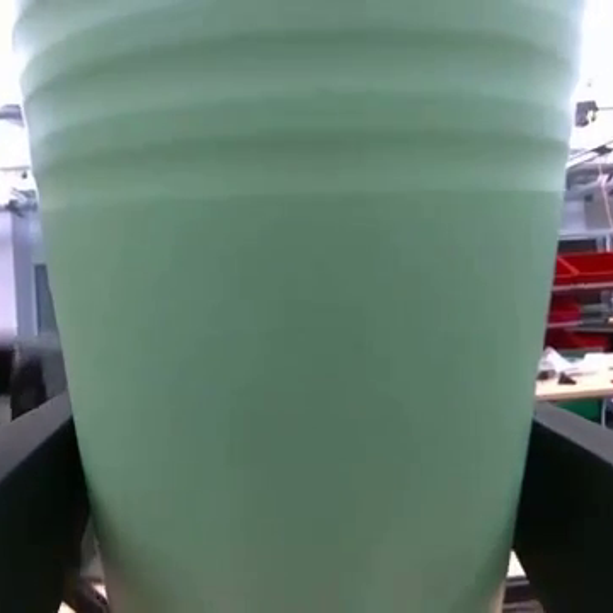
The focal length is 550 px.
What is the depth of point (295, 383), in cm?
6.1
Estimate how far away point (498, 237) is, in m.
0.061
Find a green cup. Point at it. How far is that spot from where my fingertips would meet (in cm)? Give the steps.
Where the fingertips would meet: at (285, 401), depth ≈ 10.9 cm
Green cup: at (300, 150), depth ≈ 5.4 cm
Forward = object depth − fingertip depth = 5.4 − 10.9 = -5.5 cm
Right of the fingertips ≈ -0.4 cm
Down from the fingertips ≈ -3.4 cm
Straight-line distance = √(forward² + right² + down²) = √((-5.5)² + (-0.4)² + (-3.4)²) = 6.5 cm
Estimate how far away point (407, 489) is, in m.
0.066
